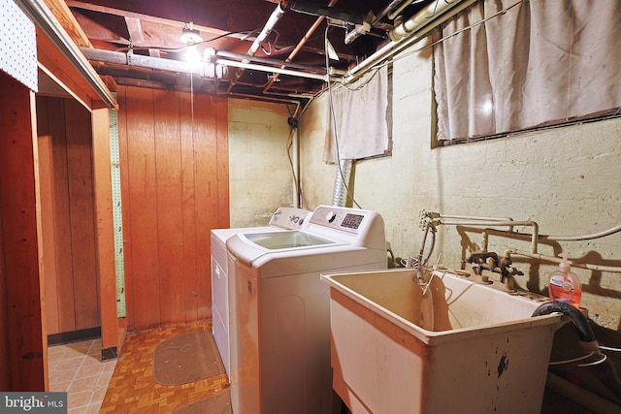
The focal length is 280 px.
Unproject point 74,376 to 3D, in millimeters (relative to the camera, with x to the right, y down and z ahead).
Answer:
(-1743, 1253, 2100)

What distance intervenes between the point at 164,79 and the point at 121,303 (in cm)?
211

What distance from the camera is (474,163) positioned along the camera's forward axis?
134 centimetres

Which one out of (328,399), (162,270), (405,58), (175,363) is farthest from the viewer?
(162,270)

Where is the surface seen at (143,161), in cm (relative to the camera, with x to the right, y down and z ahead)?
(-156, -43, 266)

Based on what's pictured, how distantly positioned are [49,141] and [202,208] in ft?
4.44

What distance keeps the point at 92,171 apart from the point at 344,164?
7.49 feet

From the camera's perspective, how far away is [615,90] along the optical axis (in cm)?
88

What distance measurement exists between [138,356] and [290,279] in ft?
6.32

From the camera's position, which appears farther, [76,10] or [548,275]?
[76,10]

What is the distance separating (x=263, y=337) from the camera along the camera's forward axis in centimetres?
124

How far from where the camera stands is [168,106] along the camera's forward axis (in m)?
2.72

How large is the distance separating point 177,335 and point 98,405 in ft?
2.89

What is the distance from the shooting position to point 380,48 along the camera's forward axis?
6.01 ft

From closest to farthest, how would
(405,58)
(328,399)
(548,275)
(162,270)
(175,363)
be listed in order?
(548,275) → (328,399) → (405,58) → (175,363) → (162,270)

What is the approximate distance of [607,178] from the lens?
919 millimetres

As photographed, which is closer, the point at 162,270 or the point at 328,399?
the point at 328,399

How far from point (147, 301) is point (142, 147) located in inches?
57.5

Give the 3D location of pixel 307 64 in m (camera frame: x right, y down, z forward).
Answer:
(-0.03, -1.09, 2.17)

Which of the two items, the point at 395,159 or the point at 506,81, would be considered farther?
the point at 395,159

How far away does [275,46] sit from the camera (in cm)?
192

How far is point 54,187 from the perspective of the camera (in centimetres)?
247

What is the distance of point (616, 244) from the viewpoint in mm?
902
